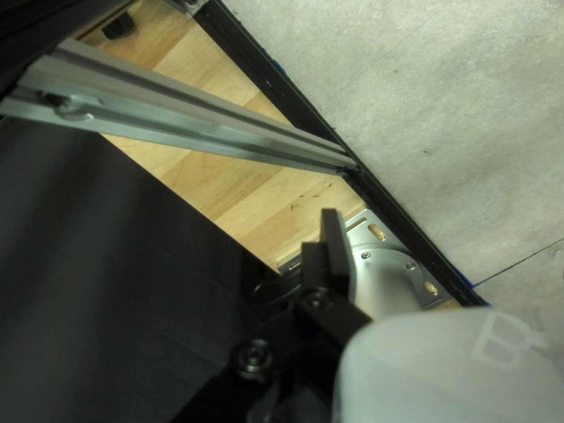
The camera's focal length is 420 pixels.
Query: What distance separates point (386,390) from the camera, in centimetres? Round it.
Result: 7 cm
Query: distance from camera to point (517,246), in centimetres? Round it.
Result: 48 cm
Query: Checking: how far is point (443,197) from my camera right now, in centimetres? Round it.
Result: 43 cm
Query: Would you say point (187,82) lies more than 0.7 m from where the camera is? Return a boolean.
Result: false
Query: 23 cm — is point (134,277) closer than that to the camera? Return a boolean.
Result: false
